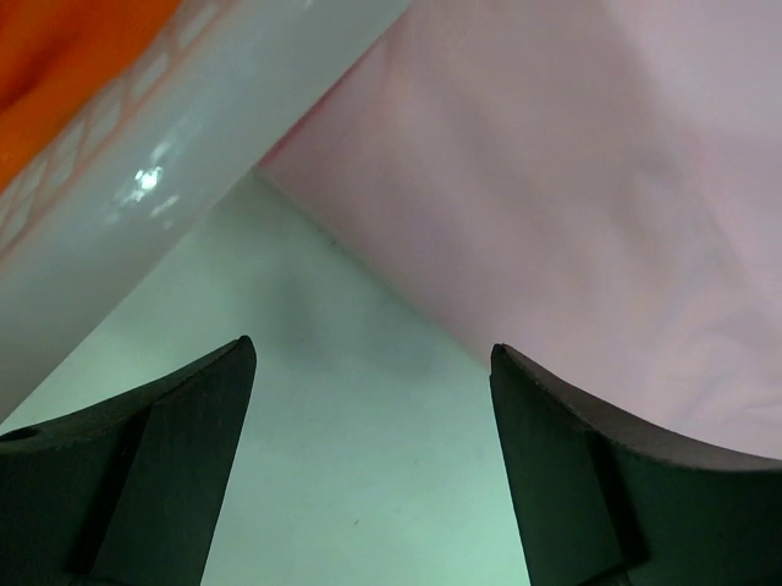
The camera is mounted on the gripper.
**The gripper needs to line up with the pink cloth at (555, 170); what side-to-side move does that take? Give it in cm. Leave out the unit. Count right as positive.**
7.1

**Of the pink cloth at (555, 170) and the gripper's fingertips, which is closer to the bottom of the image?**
the gripper's fingertips

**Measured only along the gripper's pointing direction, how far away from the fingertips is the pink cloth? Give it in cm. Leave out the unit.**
7.8

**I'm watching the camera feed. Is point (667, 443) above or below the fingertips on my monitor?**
below

